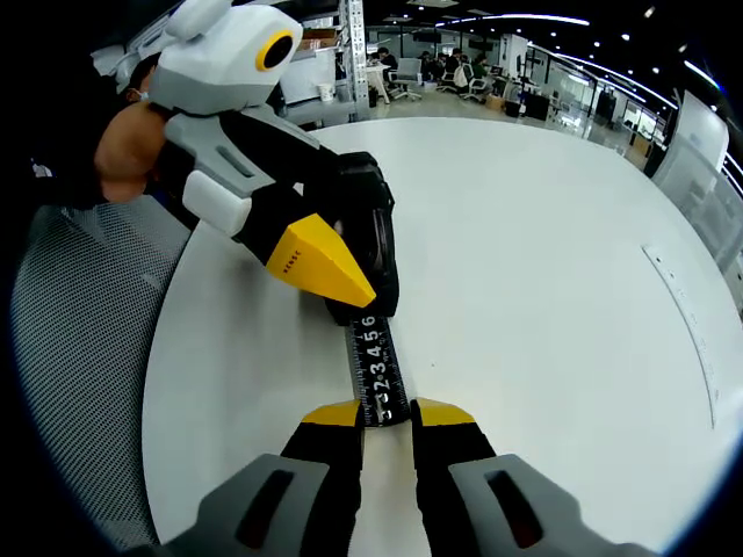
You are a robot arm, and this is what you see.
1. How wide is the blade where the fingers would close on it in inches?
Best guess: 0.9 in.
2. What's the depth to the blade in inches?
Depth: 4.9 in.
